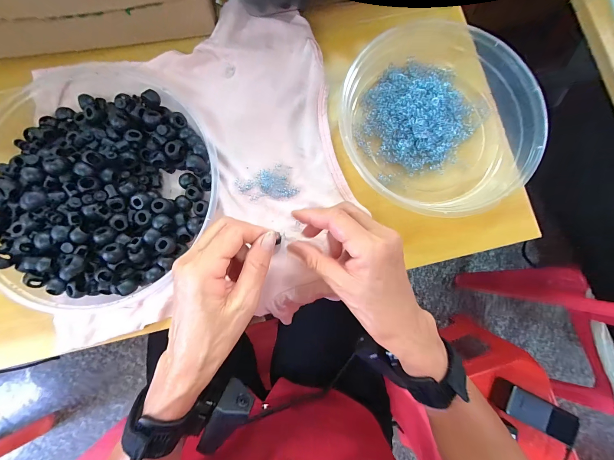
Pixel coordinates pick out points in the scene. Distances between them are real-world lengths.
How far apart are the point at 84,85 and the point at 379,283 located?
387 mm

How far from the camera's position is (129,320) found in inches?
10.43

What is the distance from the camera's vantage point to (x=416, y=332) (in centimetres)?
21.4

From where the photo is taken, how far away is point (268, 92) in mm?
301

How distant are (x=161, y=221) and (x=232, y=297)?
119 millimetres

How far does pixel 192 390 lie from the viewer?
0.649 feet

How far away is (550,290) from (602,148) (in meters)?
0.324

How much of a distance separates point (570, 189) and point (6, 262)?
77.9 cm

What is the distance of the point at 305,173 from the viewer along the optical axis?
0.288 m

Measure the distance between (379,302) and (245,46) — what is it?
0.314 meters

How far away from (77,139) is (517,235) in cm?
47.1

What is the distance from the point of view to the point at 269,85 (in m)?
0.302

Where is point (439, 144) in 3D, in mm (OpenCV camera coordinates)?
(142, -91, 282)

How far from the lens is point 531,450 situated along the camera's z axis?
1.613 ft

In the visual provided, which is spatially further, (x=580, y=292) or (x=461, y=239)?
(x=580, y=292)

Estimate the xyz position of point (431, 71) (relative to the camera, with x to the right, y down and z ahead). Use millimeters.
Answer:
(143, -183, 303)

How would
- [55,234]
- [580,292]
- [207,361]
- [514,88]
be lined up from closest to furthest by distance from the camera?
[207,361] → [55,234] → [514,88] → [580,292]

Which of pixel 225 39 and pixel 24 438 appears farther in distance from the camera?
pixel 24 438

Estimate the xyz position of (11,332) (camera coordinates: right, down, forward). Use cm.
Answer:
(-29.8, 10.4, 26.5)

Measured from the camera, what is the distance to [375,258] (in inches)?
7.82

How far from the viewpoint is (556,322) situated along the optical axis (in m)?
0.793

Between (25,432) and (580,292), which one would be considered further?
(25,432)

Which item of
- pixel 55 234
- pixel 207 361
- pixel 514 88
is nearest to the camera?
pixel 207 361
